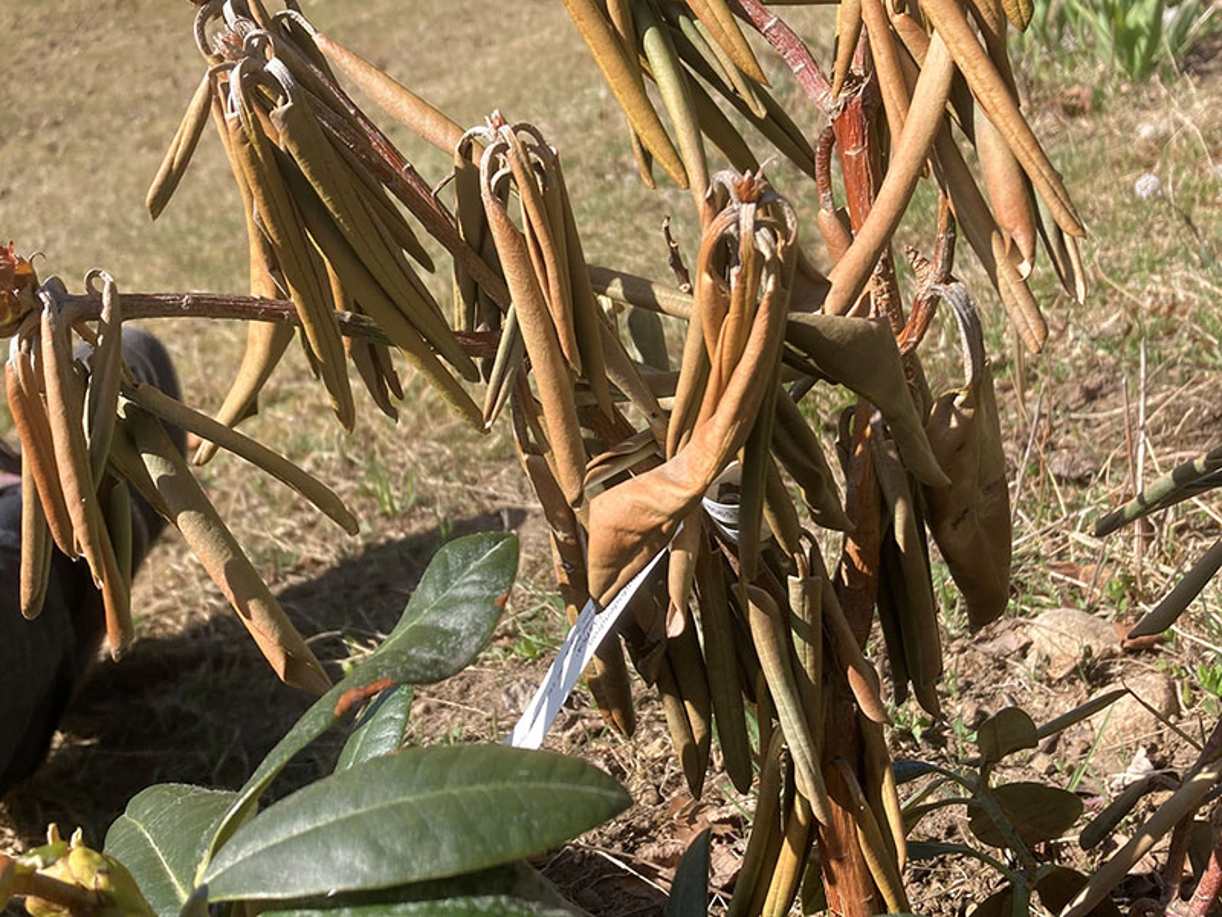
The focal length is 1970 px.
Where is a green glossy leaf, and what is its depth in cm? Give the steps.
Position in the image: (414, 823)
Endpoints: (210, 865), (613, 780)
Apparent size = sqrt((613 - 210)^2 + (865 - 780)^2) = 412 px
Physical size ≈ 14.7 cm
Depth = focal length * physical size / apparent size = 1970 * 14.7 / 412 = 70.3 cm
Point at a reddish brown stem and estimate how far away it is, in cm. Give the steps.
Position in the image: (246, 312)
Endpoints: (63, 297), (497, 336)
Apparent size = sqrt((497 - 63)^2 + (336 - 297)^2) = 436 px
Physical size ≈ 17.0 cm
Depth = focal length * physical size / apparent size = 1970 * 17.0 / 436 = 76.8 cm
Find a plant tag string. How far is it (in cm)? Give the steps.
Position in the image: (598, 633)
Endpoints: (506, 743), (738, 471)
Apparent size = sqrt((738 - 506)^2 + (743 - 471)^2) = 358 px
Physical size ≈ 14.5 cm
Depth = focal length * physical size / apparent size = 1970 * 14.5 / 358 = 79.8 cm
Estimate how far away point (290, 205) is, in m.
0.78
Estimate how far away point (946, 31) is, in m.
0.71
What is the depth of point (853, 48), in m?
0.80
